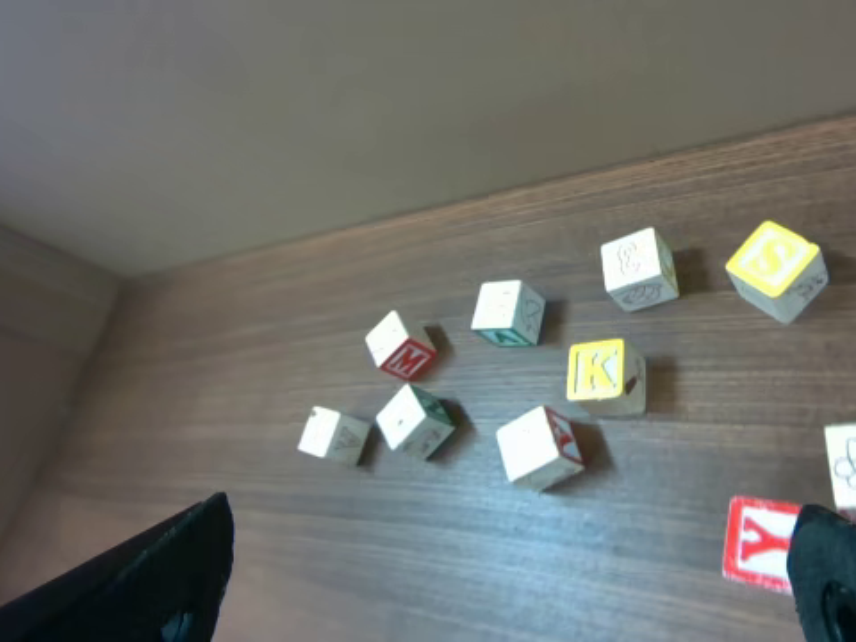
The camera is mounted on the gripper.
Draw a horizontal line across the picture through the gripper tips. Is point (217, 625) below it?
Yes.
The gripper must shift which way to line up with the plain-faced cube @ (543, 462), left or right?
Going by the photo, right.
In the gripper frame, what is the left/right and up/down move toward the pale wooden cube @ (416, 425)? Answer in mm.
The gripper should go 56 millimetres left and 124 millimetres down.
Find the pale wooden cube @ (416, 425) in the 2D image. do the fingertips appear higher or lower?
The fingertips are lower in the 2D image.
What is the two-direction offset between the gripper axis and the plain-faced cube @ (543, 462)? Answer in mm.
Move 14 millimetres right and 108 millimetres down.
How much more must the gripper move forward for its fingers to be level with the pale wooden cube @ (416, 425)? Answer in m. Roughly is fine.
0.21 metres more.
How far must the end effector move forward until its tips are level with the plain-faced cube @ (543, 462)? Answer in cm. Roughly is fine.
Roughly 15 centimetres.
